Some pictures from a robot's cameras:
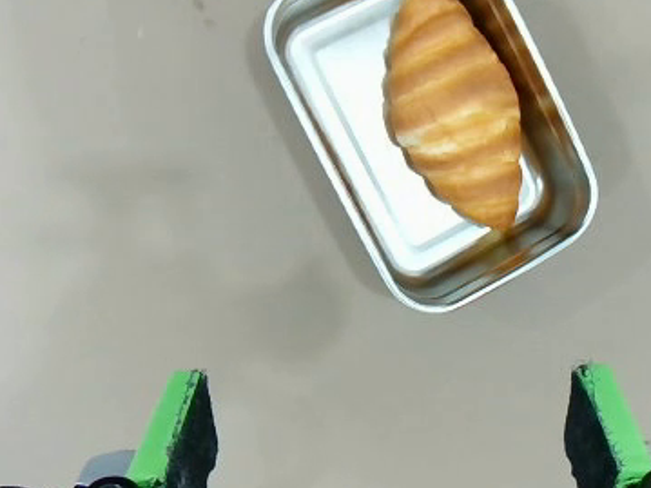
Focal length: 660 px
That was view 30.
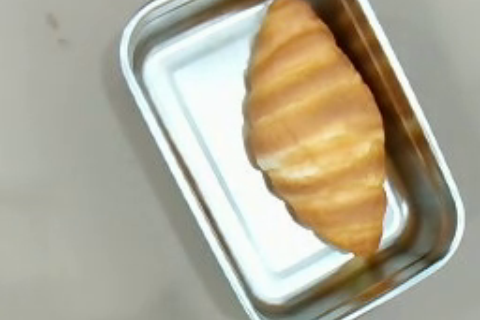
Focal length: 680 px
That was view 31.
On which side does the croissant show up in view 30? right
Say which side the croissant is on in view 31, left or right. right
